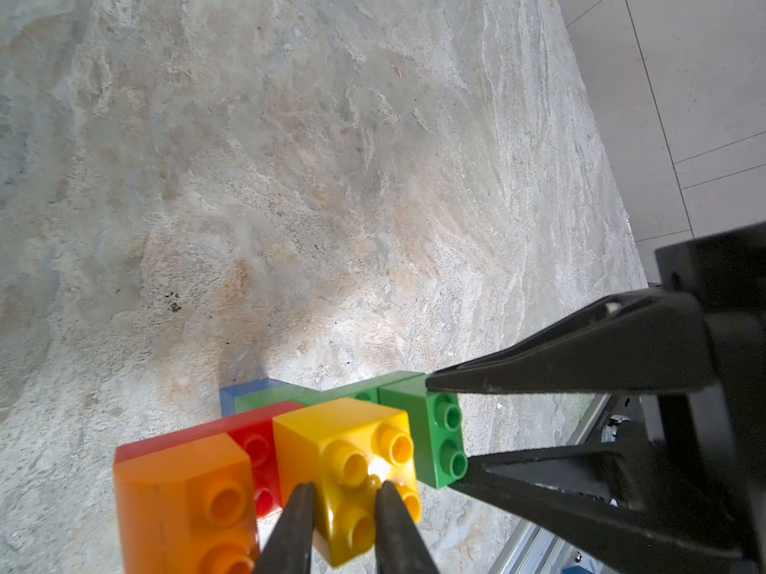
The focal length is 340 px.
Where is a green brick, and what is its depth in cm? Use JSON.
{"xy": [435, 411], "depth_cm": 12.0}
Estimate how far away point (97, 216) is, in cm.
17.8
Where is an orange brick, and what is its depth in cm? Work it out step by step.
Location: (183, 489)
Edges: (119, 522), (254, 508)
Size in the image = sqrt((254 - 119)**2 + (522 - 508)**2) = 136 px
Real size ~ 3.1 cm
Distance from the camera = focal length * real size / size in the image = 340 * 3.1 / 136 = 7.8 cm
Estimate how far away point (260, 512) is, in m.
0.103
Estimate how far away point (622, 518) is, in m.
0.106
